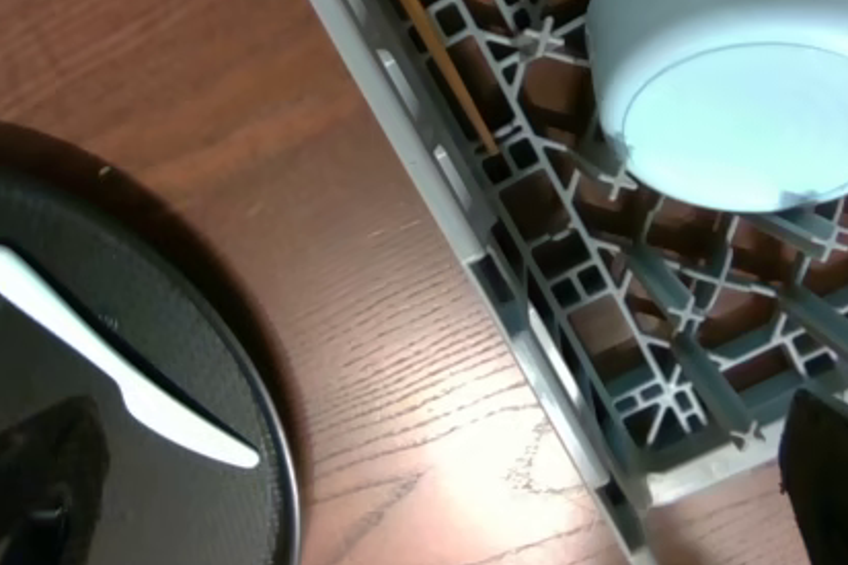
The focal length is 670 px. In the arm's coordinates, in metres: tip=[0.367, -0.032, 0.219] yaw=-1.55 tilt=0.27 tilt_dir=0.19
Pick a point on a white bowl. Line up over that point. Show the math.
White bowl: pixel (771, 9)
Spot straight below the gripper: (464, 247)
Offset right in the image ≈ 0.086 m
Offset up in the image ≈ 0.074 m
Image right, in the arm's axes = (cos(yaw), sin(yaw)) = (cos(-1.55), sin(-1.55)) = (0.021, -1.000)
Image up, in the arm's axes = (-sin(yaw), cos(yaw)) = (1.000, 0.021)
Move = offset right × image right + offset up × image up = 0.086 × (0.021, -1.000) + 0.074 × (1.000, 0.021) = (0.076, -0.084) m
New position = tip + move = (0.367, -0.032) + (0.076, -0.084) = (0.443, -0.116) m
Length of the move = √(0.076² + (-0.084)²) = 0.113 m
Lined up to begin with (within 0.02 m)? 0.113 ≥ 0.02, so no
